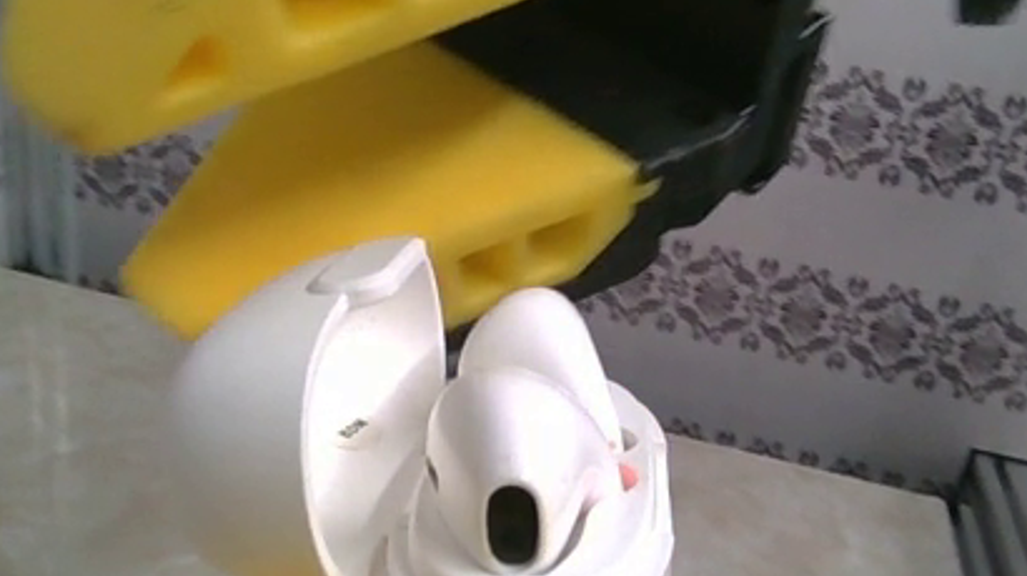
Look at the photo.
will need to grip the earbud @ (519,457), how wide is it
approximately 1.3 cm
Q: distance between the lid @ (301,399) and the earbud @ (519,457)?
approximately 1.4 cm
